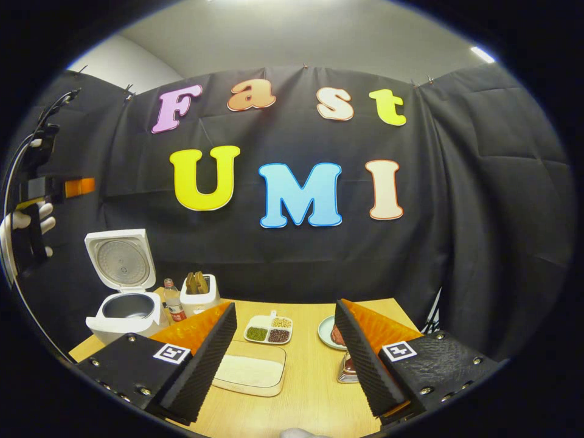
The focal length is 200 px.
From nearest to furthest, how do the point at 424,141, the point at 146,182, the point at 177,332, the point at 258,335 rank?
the point at 177,332 → the point at 258,335 → the point at 146,182 → the point at 424,141

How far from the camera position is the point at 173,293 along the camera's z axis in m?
0.50

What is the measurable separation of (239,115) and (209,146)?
0.730ft

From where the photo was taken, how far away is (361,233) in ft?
2.71

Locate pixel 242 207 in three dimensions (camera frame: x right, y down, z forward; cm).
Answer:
(-20.8, -5.4, 80.4)

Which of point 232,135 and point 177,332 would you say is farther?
point 232,135

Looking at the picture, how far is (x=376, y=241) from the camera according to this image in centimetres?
82.6

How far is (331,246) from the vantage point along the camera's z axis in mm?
829

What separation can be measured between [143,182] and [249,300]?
0.81 m

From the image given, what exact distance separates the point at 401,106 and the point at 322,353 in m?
1.36

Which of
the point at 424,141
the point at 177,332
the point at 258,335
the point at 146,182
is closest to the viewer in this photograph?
the point at 177,332

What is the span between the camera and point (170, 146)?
28.85 inches

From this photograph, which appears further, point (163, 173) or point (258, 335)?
point (163, 173)

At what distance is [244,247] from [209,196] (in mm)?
290

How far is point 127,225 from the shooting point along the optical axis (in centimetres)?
69.1

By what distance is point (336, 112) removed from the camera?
81.5cm

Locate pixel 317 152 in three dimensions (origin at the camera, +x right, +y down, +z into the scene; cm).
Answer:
(11.2, -33.1, 81.1)

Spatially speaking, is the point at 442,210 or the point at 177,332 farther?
the point at 442,210

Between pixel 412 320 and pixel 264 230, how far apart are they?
971 mm

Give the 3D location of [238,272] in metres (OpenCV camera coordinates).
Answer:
(-0.235, 0.268, 0.817)

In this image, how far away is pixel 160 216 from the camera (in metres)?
0.76

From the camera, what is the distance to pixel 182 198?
0.76 meters

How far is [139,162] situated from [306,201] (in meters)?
0.83
